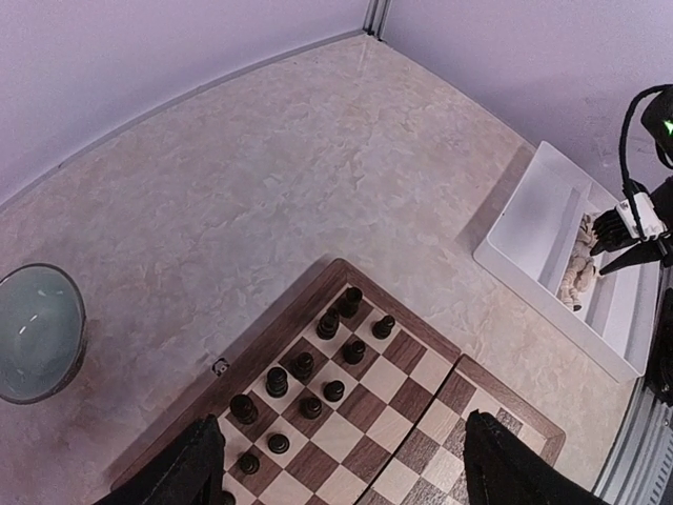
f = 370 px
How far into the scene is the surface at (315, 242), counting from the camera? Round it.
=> approximately 38 cm
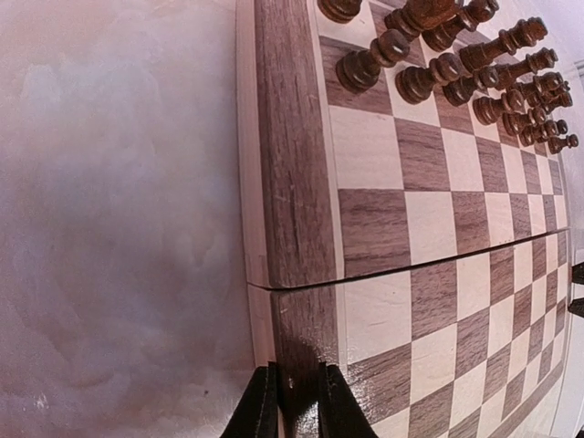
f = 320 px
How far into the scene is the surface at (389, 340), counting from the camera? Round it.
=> approximately 11 cm
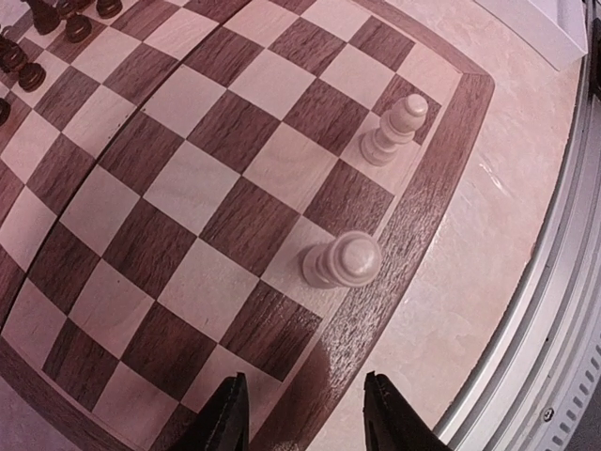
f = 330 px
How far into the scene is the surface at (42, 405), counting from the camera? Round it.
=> approximately 10 cm
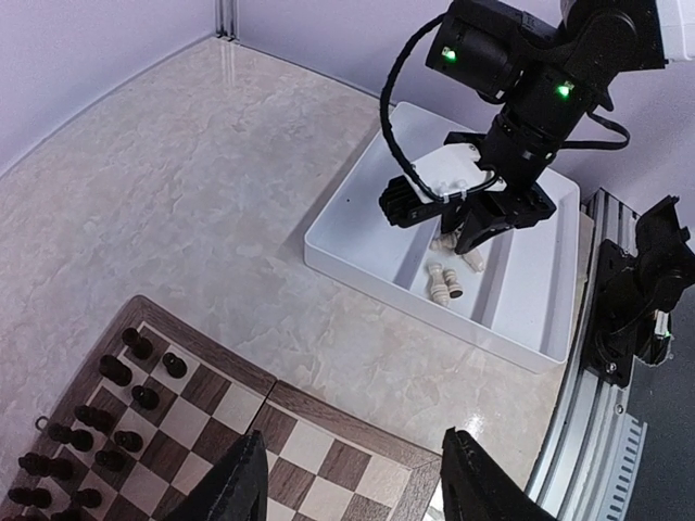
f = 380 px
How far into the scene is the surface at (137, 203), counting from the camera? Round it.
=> approximately 37 cm
